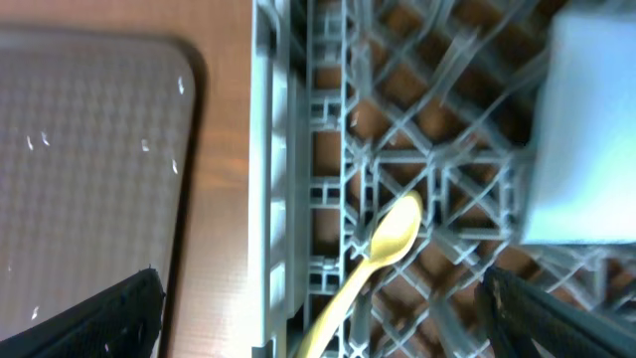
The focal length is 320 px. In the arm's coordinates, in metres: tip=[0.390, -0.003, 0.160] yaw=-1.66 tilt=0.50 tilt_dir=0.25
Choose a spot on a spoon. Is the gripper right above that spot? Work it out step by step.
Spoon: at (396, 232)
Going straight down, the gripper lands at: (351, 231)
Error right in the picture ≈ 0.031 m
Error up in the picture ≈ 0.003 m
Picture right, in the arm's axes = (cos(yaw), sin(yaw)) = (cos(-1.66), sin(-1.66)) = (-0.089, -0.996)
Picture up, in the arm's axes = (-sin(yaw), cos(yaw)) = (0.996, -0.089)
Move = error right · picture right + error up · picture up = 0.031 · (-0.089, -0.996) + 0.003 · (0.996, -0.089) = (0.000, -0.031) m
Goal = tip + move = (0.390, -0.003) + (0.000, -0.031) = (0.390, -0.034) m
Distance to move = √(0.000² + (-0.031)²) = 0.031 m
Lined up (within 0.02 m)? 0.031 ≥ 0.02, so no
